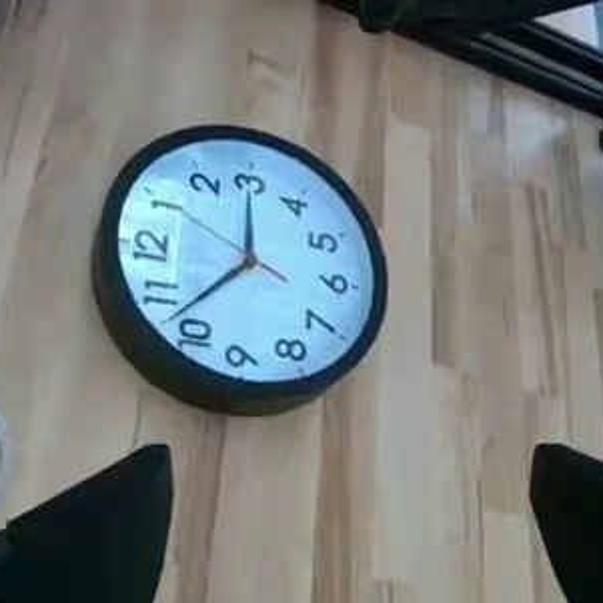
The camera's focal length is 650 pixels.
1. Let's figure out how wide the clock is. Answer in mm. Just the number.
210
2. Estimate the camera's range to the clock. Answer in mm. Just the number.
449
